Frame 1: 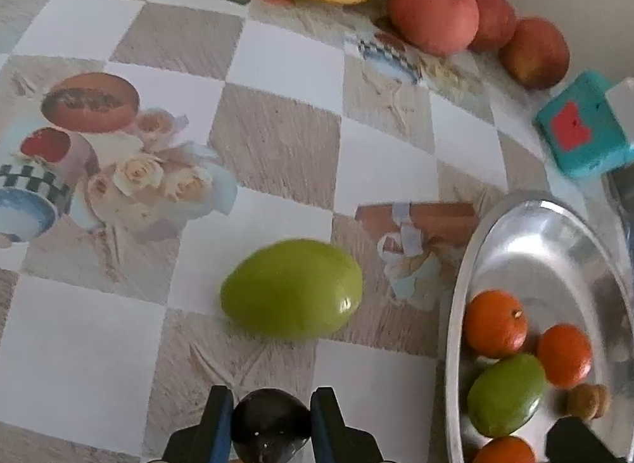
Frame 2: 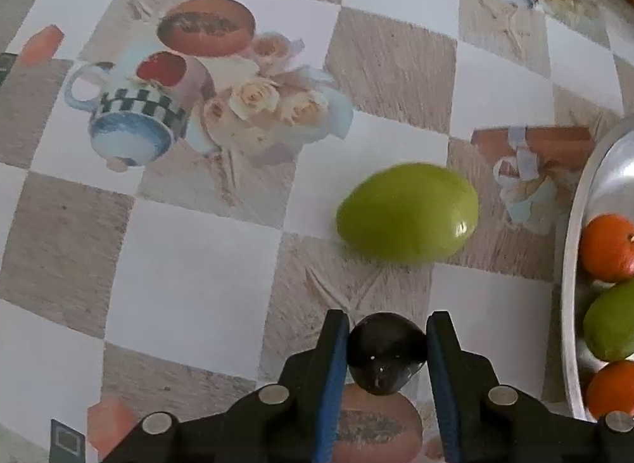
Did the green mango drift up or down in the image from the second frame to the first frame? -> Down.
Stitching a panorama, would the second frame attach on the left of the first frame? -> Yes.
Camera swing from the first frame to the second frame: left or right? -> Left.
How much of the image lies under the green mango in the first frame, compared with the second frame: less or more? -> Less.
